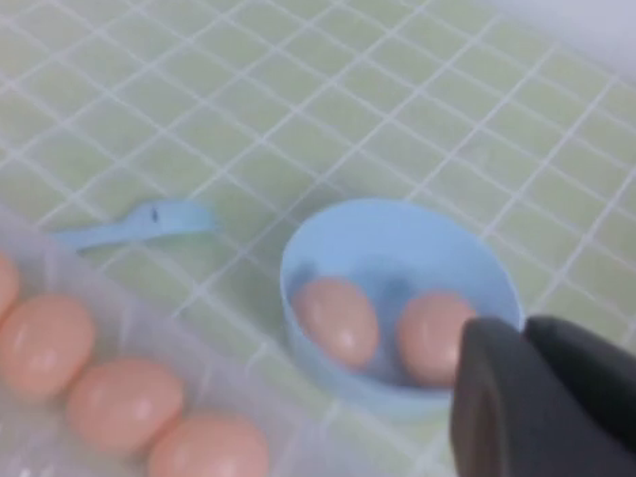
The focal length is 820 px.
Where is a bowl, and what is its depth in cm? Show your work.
Position in the image: (390, 246)
Opposite edges: (316, 379), (457, 225)
Size in pixels = sqrt((457 - 316)**2 + (379 - 225)**2) = 209 px
True size ~ 11.2 cm
Distance from the camera = focal length * true size / size in pixels = 820 * 11.2 / 209 = 43.9 cm
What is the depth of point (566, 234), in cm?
50.0
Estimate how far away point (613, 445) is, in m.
0.079
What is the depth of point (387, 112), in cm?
55.2
